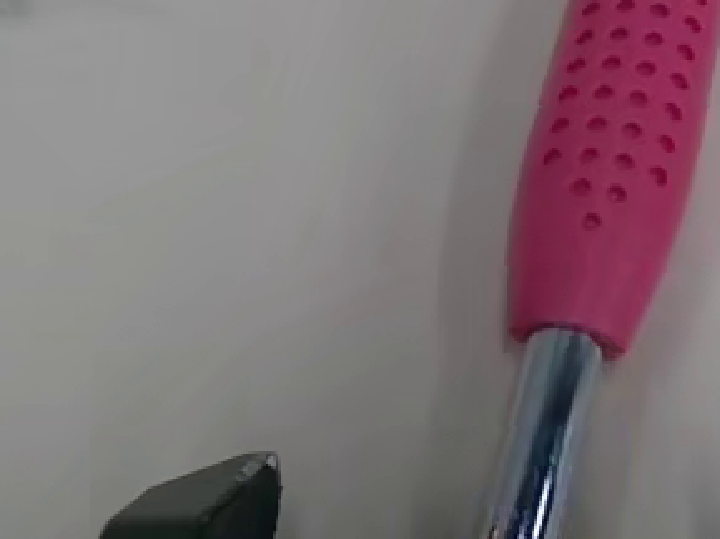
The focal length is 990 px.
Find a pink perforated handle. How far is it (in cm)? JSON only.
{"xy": [603, 191], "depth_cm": 11.7}
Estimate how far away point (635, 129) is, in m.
0.12
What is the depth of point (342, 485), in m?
0.12
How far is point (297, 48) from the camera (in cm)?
14.0
